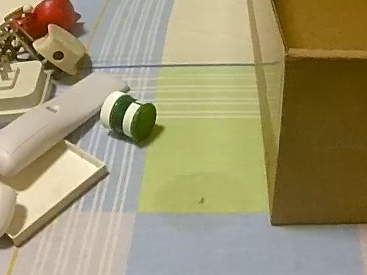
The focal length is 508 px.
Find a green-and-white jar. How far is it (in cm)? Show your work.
Pixel: (127, 114)
Edges: (102, 105), (154, 127)
Apparent span = √((154 - 102)² + (127 - 105)²) = 56 px
Actual span ≈ 4.4 cm
Distance = focal length · actual span / apparent span = 508 · 4.4 / 56 = 39.9 cm
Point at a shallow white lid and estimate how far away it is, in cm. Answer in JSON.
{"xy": [57, 188], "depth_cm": 36.4}
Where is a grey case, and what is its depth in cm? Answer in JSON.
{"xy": [47, 132], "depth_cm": 37.8}
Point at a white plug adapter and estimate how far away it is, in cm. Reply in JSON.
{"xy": [10, 91], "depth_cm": 41.4}
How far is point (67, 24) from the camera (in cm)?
50.3
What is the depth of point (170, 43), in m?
0.491
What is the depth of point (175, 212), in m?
0.341
